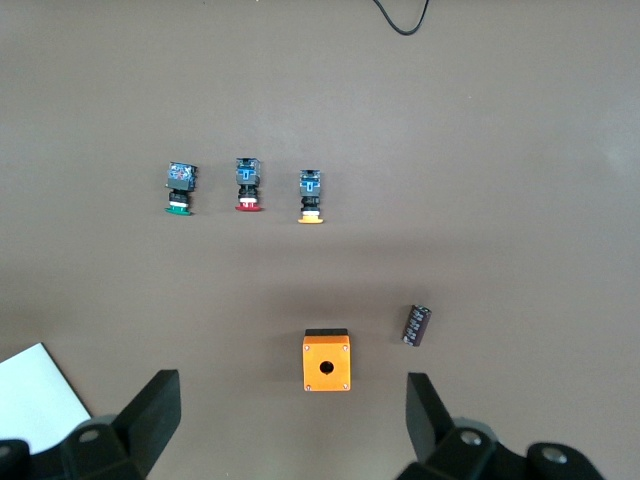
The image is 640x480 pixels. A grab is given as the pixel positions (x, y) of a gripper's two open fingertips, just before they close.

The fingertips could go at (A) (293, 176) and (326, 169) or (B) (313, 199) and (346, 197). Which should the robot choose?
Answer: A

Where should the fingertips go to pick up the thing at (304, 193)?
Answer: [[295, 196], [326, 196]]

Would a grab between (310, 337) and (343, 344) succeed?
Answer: No

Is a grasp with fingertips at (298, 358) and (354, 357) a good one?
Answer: Yes

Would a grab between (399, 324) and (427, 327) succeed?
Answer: Yes

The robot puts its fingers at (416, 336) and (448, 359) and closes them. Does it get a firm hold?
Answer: No

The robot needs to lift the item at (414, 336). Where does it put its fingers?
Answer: [[407, 347], [428, 299]]

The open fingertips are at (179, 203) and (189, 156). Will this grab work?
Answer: No

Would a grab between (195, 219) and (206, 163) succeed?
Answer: No

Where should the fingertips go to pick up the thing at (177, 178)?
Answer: [[180, 217], [185, 160]]

